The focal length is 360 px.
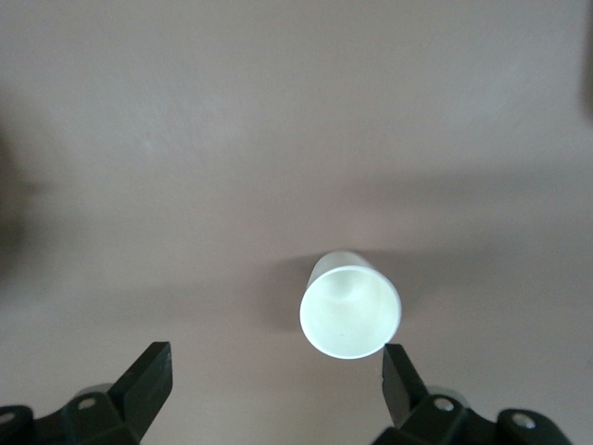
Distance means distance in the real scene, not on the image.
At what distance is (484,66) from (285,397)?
0.379m

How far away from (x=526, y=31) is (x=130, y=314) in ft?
1.511

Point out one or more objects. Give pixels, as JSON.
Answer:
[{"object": "cup", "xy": [349, 311]}]

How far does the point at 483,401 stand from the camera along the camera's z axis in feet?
1.248

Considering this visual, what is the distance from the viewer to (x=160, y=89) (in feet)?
1.074

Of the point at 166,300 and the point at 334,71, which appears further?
the point at 166,300

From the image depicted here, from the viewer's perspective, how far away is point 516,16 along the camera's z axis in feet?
1.003

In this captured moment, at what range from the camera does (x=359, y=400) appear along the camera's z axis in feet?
1.263

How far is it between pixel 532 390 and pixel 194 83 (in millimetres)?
460

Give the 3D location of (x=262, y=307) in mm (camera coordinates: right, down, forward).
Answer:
(-38, 82, 367)

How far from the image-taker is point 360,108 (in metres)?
0.325

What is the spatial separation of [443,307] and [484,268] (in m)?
0.055

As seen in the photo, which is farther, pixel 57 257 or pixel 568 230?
pixel 57 257

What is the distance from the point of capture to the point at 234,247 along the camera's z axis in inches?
13.99

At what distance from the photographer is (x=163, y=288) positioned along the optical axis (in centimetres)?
36.7

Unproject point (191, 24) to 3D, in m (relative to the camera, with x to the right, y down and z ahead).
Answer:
(-0.096, -0.179, 0.315)

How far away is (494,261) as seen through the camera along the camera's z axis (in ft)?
1.146

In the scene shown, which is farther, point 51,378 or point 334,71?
point 51,378
